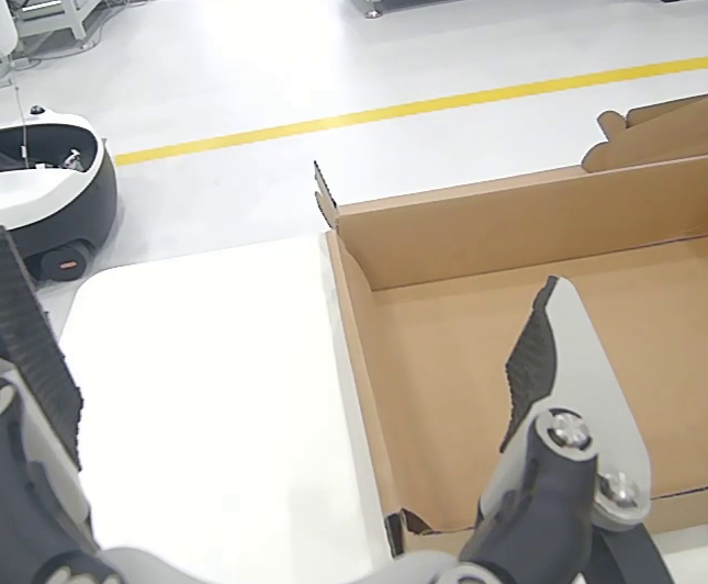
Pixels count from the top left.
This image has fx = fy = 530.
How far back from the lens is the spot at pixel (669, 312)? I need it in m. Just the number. 0.39
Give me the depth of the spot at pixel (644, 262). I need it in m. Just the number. 0.43
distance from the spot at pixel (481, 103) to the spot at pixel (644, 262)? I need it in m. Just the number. 1.80
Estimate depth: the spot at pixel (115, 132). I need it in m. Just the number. 2.20
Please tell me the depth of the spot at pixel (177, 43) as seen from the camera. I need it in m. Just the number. 2.88
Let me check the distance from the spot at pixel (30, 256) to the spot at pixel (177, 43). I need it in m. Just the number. 2.01
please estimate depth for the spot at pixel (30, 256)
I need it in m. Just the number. 1.40
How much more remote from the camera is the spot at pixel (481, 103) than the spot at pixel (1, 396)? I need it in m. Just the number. 1.99
